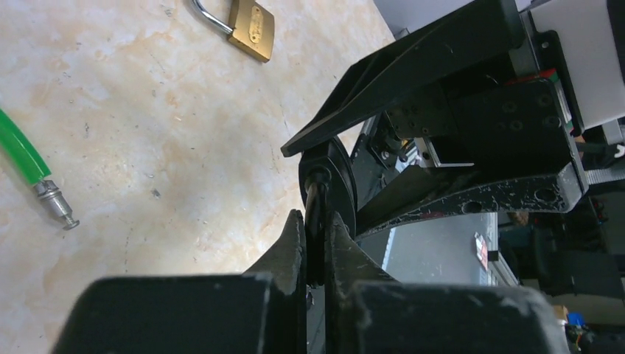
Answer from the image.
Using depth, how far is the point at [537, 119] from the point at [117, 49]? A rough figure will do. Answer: Roughly 29 centimetres
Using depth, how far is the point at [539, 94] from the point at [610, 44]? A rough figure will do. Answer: Roughly 3 centimetres
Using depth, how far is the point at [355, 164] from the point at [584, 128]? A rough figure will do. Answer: Roughly 32 centimetres
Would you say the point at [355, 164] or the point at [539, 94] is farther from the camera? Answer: The point at [355, 164]
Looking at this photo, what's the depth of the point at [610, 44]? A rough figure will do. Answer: Roughly 12 centimetres
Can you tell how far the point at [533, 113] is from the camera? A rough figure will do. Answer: Roughly 14 centimetres
